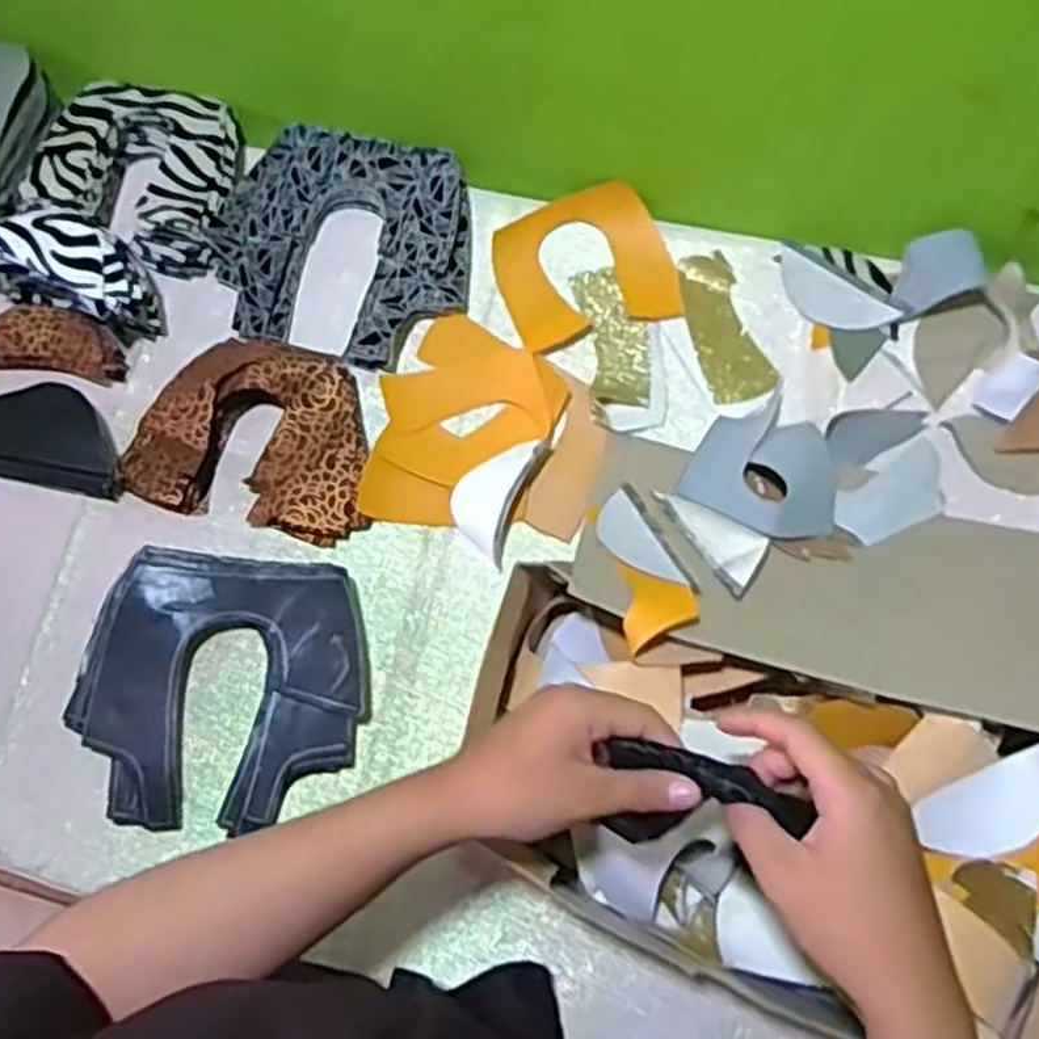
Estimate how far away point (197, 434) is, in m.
0.667
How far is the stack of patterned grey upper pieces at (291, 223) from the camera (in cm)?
73.2
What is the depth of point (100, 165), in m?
0.740
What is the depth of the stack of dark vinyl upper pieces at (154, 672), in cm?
63.5
